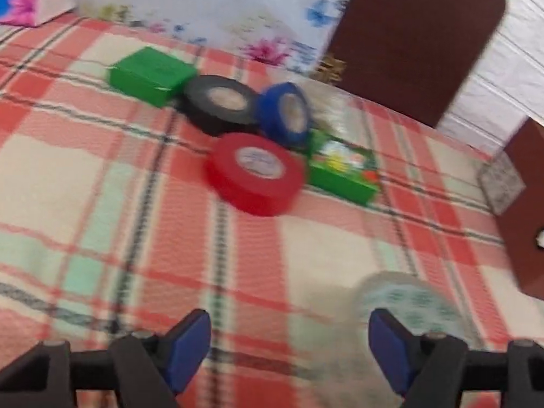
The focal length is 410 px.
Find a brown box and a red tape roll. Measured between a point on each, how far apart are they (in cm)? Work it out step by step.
Brown box: pixel (538, 186), depth ~ 36.9 cm
Red tape roll: pixel (258, 176), depth ~ 28.2 cm
Offset in the image plane ~ 28.5 cm
Depth offset = 36.9 - 28.2 = 8.7 cm
Total distance = sqrt(offset in the image plane**2 + depth offset**2) = sqrt(28.5**2 + 8.7**2) = 29.8 cm
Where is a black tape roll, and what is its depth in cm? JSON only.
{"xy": [218, 105], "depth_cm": 32.8}
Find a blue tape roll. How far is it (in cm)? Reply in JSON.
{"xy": [282, 107], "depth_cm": 33.5}
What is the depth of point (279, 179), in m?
0.29
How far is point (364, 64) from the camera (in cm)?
50.1
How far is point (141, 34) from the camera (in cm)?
41.0
